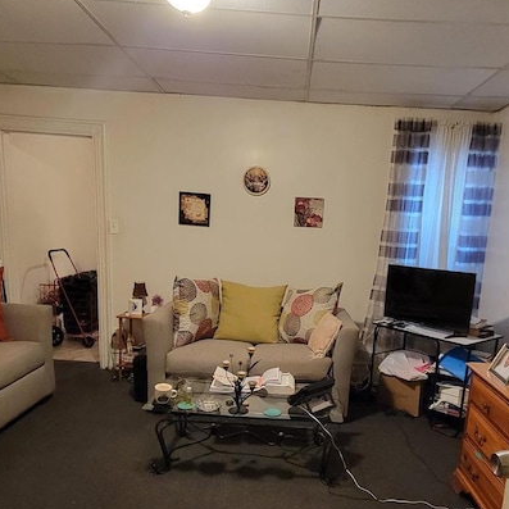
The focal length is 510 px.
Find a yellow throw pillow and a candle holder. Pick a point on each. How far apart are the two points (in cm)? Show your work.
Yellow throw pillow: at (249, 312), depth ≈ 360.3 cm
Candle holder: at (240, 382), depth ≈ 273.9 cm
Offset in the image plane ≈ 38.2 cm
Depth offset = 360.3 - 273.9 = 86.4 cm
Straight-line distance = sqrt(offset in the image plane^2 + depth offset^2) = sqrt(38.2^2 + 86.4^2) = 94.5 cm
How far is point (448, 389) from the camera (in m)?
3.192
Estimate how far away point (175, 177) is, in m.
3.794
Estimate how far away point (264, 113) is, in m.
3.693
